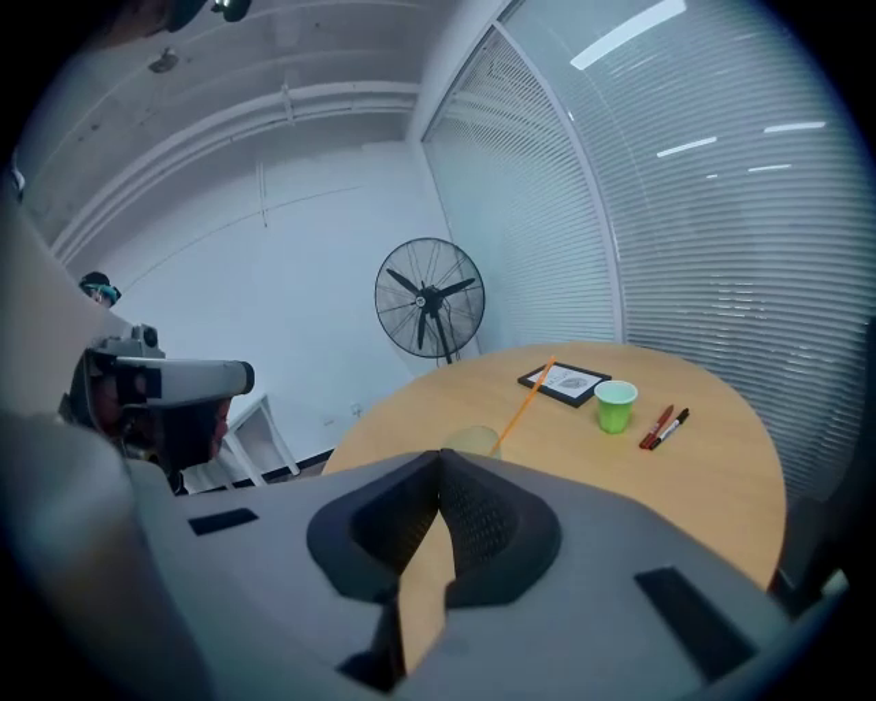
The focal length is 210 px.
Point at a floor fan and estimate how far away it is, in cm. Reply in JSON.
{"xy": [430, 285], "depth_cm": 129.6}
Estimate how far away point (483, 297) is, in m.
1.168
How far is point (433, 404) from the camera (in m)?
0.593
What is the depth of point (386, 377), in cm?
168.2
